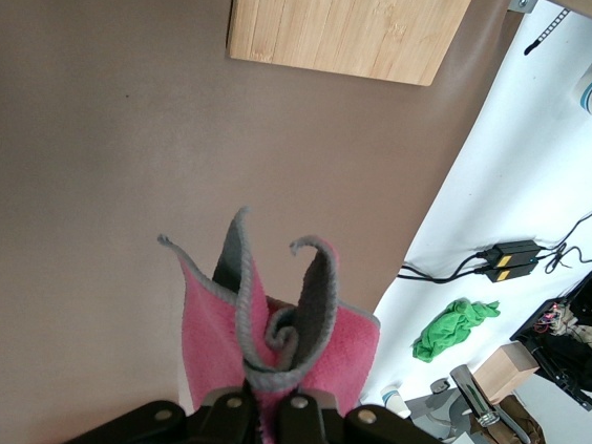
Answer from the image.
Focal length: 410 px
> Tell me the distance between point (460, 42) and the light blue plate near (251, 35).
I'd need a view that shows the light blue plate, and this one doesn't.
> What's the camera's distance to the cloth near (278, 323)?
172 mm
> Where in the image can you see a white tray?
This photo doesn't show any white tray.
